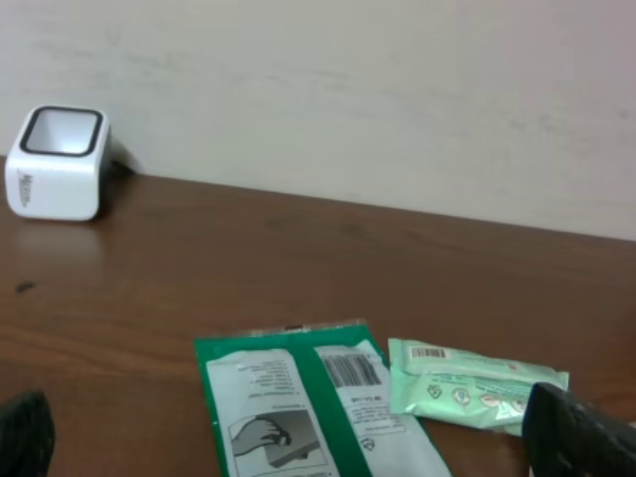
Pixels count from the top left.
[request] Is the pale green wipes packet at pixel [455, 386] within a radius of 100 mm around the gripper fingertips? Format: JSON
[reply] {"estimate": false}
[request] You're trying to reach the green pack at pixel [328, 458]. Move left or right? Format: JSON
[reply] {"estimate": "right"}
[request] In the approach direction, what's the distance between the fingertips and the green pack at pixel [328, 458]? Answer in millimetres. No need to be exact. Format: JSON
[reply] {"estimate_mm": 122}
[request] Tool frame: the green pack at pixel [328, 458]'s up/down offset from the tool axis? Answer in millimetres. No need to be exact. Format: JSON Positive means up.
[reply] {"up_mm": -143}
